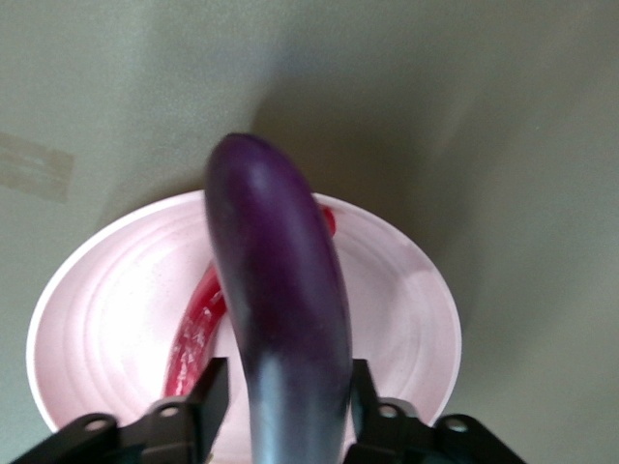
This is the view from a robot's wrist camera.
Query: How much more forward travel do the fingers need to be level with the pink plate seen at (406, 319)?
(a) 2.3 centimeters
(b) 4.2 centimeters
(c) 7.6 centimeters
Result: (a)
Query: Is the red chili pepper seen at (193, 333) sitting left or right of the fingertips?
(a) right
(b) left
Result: (b)
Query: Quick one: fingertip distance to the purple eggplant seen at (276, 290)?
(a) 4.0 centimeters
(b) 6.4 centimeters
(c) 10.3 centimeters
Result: (b)
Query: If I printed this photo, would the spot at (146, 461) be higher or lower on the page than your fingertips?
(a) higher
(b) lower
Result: (b)
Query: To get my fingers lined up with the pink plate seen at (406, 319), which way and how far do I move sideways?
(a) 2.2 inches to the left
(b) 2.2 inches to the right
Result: (b)
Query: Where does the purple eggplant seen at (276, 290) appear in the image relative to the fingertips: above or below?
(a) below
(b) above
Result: (b)
